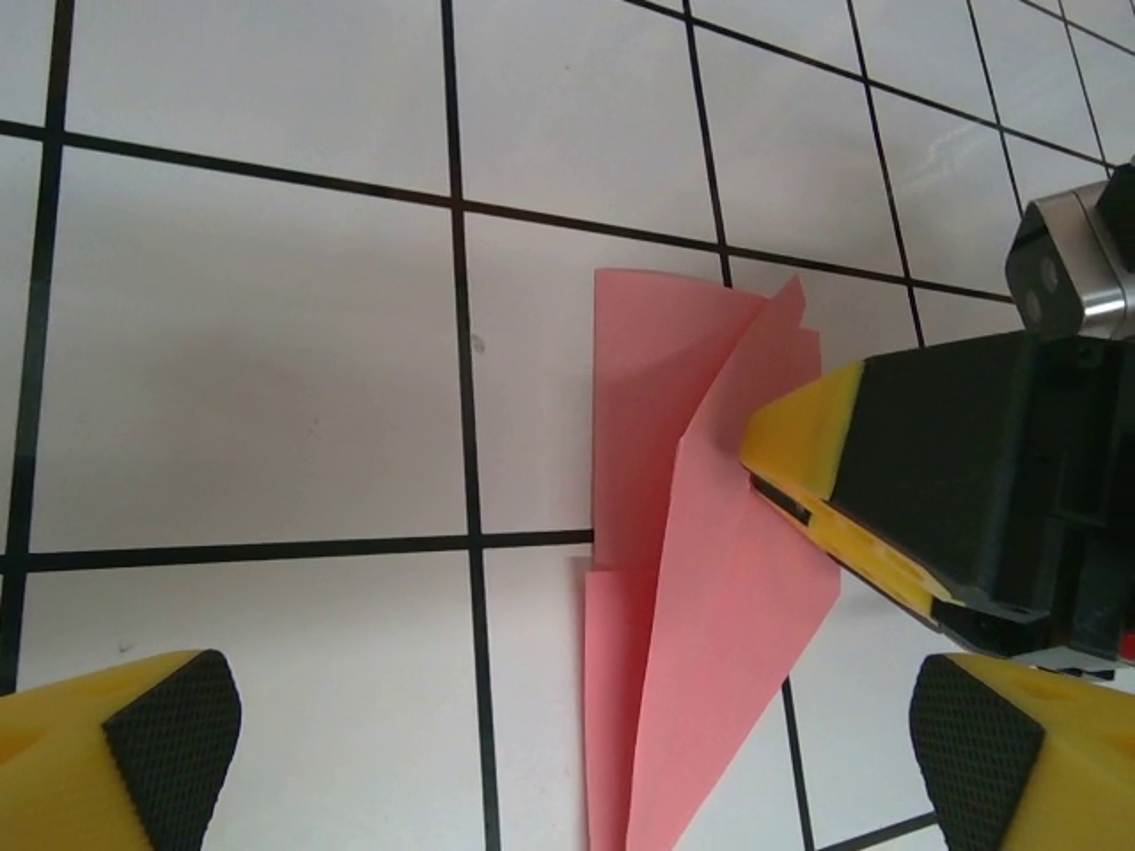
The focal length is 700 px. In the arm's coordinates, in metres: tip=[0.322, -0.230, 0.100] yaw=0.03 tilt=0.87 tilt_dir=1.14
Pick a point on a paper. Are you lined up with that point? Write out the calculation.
Paper: at (706, 594)
Going straight down, the gripper lands at: (399, 664)
Offset right in the picture: about 0.093 m
Offset up in the picture: about 0.019 m
Picture right, in the arm's axes = (cos(yaw), sin(yaw)) = (cos(0.03), sin(0.03)) = (1.000, 0.030)
Picture up, in the arm's axes = (-sin(yaw), cos(yaw)) = (-0.030, 1.000)
Move = offset right * picture right + offset up * picture up = 0.093 * (1.000, 0.030) + 0.019 * (-0.030, 1.000) = (0.092, 0.022) m
Goal = tip + move = (0.322, -0.230) + (0.092, 0.022) = (0.414, -0.208) m
Distance to move = sqrt(0.092^2 + 0.022^2) = 0.095 m
Lined up (within 0.02 m)? 0.095 >= 0.02, so no
